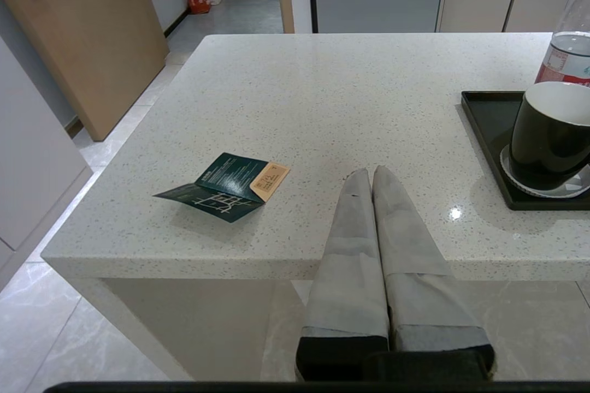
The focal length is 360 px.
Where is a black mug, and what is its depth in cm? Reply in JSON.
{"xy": [571, 129], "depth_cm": 33.7}
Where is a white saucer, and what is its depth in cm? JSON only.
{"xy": [581, 182], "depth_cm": 40.2}
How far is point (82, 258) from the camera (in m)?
0.374
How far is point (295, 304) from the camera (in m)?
1.286
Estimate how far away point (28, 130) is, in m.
1.434
